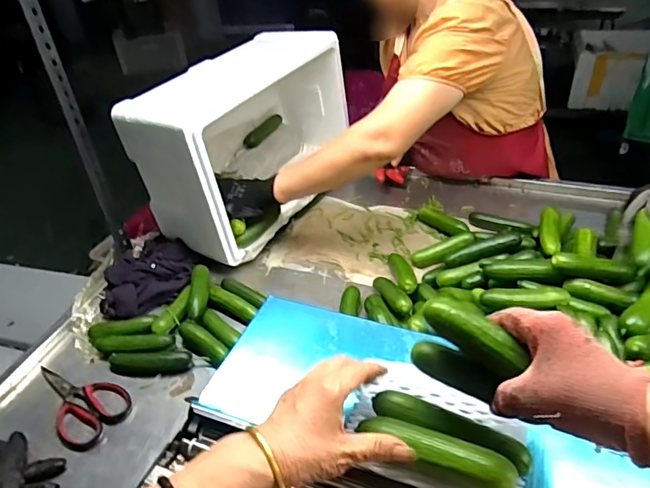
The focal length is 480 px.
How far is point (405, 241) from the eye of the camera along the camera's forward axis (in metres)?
0.96

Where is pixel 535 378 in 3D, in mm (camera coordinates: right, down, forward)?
(145, 93, 333)

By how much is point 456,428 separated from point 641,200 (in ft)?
1.58

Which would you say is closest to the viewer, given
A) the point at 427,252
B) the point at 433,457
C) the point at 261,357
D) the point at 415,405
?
the point at 433,457

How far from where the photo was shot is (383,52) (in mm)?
1140

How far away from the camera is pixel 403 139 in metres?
0.83

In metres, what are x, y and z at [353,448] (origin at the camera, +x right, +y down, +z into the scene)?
(0.022, 0.160, 0.379)

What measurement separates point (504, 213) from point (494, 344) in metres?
0.72

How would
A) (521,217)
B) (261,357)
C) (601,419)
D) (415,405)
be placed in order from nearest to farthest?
(601,419)
(415,405)
(261,357)
(521,217)

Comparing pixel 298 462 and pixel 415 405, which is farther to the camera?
pixel 415 405

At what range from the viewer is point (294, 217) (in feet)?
3.42

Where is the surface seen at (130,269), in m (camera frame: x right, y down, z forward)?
(-0.372, 0.049, 0.922)

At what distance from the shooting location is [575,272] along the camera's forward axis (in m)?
0.69

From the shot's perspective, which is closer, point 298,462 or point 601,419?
point 601,419

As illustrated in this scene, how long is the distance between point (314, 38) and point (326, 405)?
826 mm

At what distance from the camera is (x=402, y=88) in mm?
794

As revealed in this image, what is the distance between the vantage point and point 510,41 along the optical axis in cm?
86.5

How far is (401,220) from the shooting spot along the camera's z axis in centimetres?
102.0

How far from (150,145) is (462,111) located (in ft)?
1.92

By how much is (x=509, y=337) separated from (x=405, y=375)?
0.504 ft

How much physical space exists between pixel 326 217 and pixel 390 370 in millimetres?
570

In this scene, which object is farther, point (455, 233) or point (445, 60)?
point (455, 233)

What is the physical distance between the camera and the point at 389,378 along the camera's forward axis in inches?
19.84
